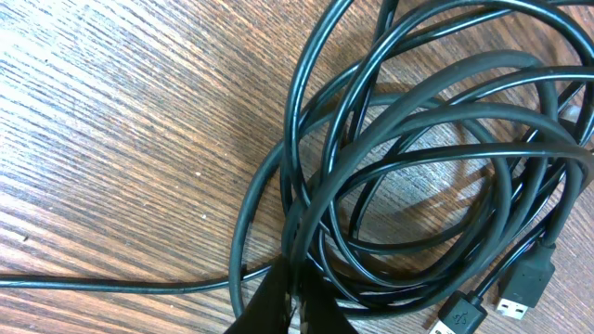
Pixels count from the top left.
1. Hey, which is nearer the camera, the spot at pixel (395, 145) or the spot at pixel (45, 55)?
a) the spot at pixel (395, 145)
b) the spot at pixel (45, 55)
b
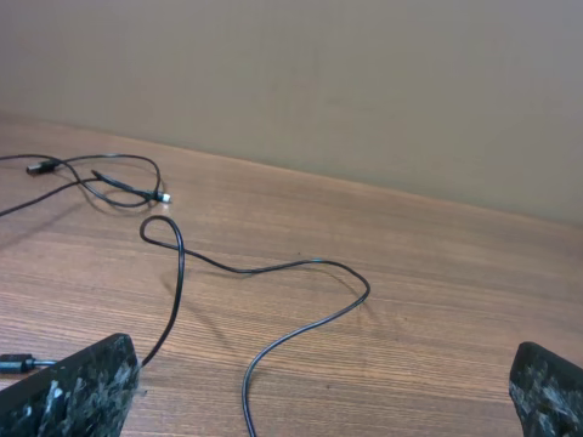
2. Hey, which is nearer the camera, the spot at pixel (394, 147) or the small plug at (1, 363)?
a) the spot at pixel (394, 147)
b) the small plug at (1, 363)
b
